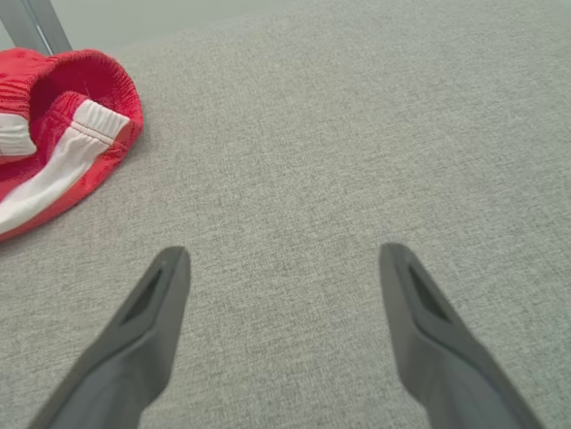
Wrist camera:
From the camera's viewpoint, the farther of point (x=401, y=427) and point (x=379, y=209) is point (x=379, y=209).
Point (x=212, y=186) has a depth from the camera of 24.0 cm.
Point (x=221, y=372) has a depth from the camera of 17.4 cm.
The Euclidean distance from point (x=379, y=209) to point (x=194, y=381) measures 11.1 cm.
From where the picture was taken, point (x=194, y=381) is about 17.2 cm away.
